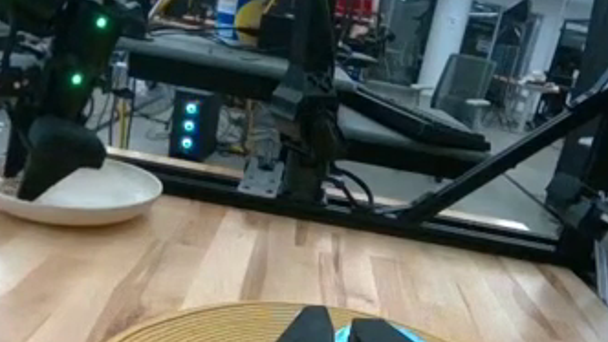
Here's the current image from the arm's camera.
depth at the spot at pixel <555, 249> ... 29.9 in
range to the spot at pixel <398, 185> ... 32.2 in
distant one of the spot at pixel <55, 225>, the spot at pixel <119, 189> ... the spot at pixel <119, 189>
